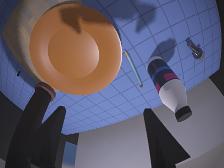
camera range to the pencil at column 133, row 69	24.0 centimeters
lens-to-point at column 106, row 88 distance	29.7 centimeters
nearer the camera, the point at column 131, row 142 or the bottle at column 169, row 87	the bottle at column 169, row 87
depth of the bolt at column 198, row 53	17.8 centimeters
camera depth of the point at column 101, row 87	26.2 centimeters
